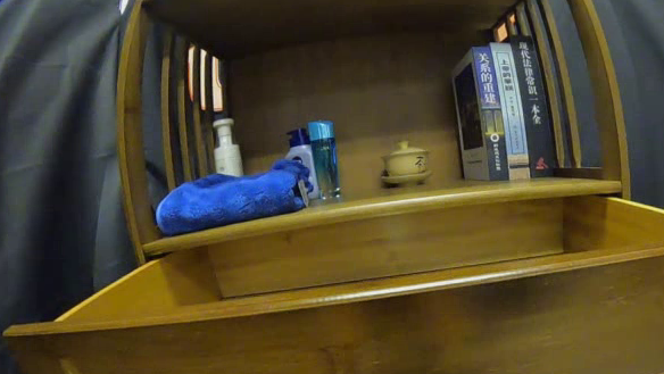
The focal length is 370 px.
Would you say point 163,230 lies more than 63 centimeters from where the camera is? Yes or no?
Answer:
no
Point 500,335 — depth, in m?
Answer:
about 0.123 meters
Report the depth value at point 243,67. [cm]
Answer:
about 75.9 centimeters
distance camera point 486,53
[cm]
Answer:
about 52.0 centimeters
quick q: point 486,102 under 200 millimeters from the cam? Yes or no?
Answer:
no
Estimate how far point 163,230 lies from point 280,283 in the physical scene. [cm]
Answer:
about 18.4 centimeters
